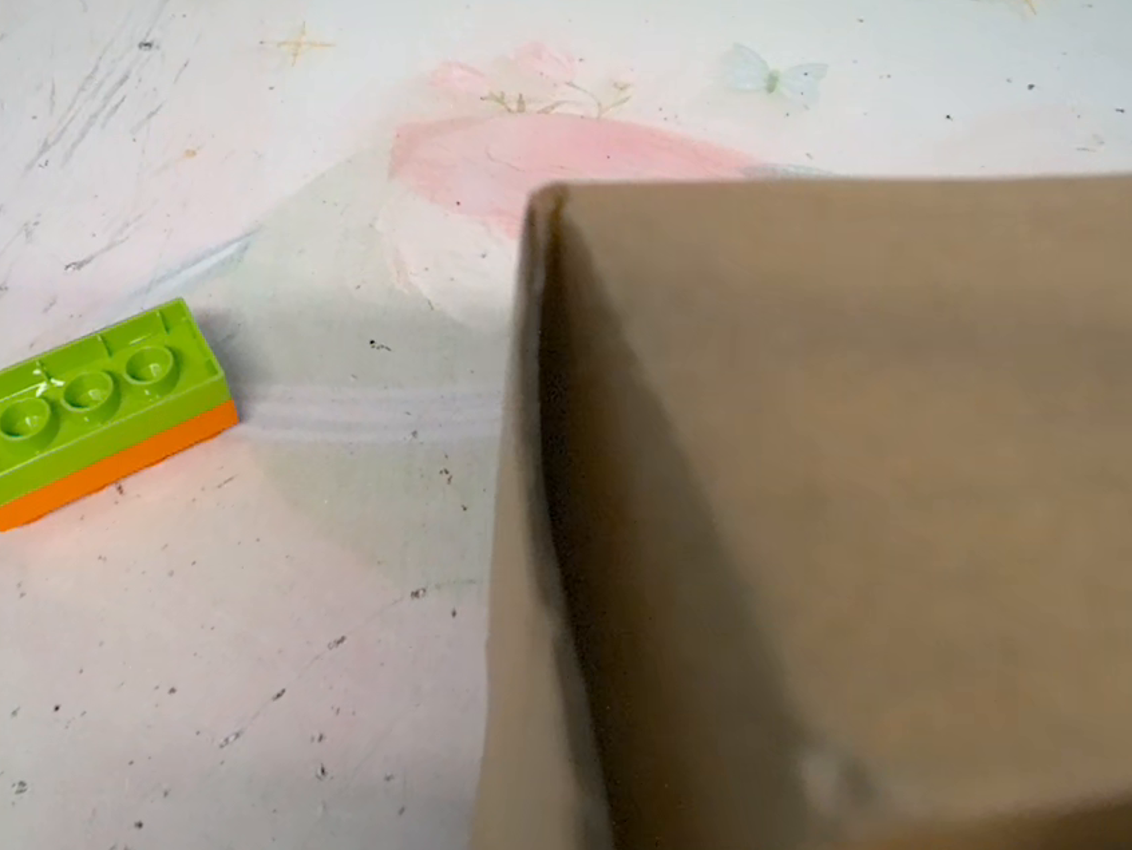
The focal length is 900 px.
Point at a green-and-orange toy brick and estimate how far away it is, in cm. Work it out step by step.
Position in the image: (97, 408)
Edge pixels: (62, 347), (116, 481)
Size in pixels = sqrt((116 - 62)**2 + (481 - 347)**2) = 144 px
Actual size ~ 3.8 cm
Distance = focal length * actual size / size in pixels = 900 * 3.8 / 144 = 23.8 cm
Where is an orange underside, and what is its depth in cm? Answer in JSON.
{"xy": [213, 420], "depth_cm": 25.2}
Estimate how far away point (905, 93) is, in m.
0.373
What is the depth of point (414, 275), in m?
0.300
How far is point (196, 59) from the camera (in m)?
0.370
